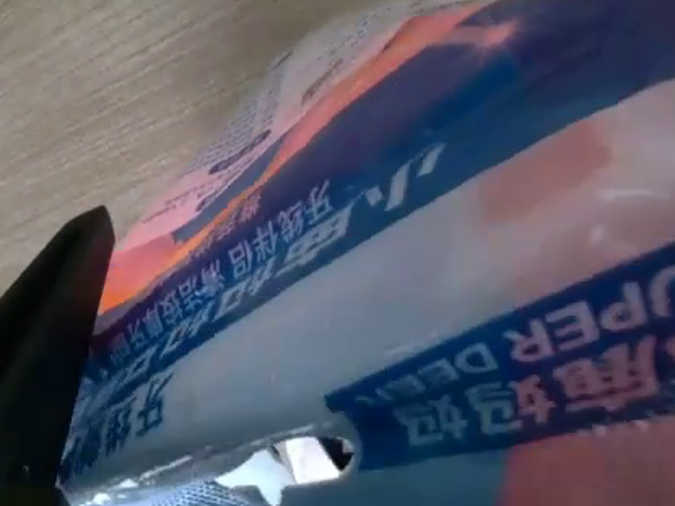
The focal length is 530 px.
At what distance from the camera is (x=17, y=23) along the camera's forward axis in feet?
0.653

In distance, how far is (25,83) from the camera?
20.8cm

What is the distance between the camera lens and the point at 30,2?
7.66 inches

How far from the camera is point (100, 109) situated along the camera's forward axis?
0.205 metres

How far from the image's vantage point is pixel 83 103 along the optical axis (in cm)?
20.5

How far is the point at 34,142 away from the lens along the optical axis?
0.217m

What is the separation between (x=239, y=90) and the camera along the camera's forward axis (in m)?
0.189

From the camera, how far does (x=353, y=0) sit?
171mm

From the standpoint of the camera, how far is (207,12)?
0.182 m

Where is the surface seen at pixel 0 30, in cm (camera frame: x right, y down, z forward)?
(-13.7, -9.1, 20.1)
